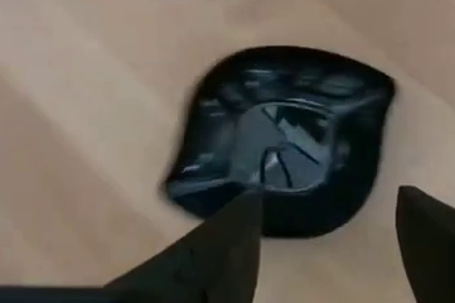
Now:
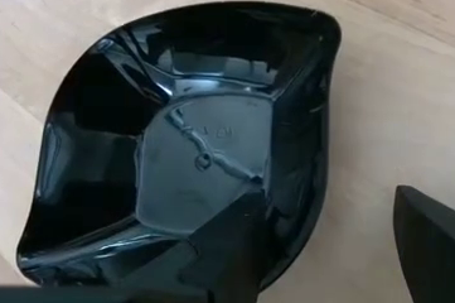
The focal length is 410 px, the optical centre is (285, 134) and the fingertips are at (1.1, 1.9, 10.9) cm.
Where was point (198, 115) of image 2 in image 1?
[286, 114]
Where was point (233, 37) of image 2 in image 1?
[324, 74]
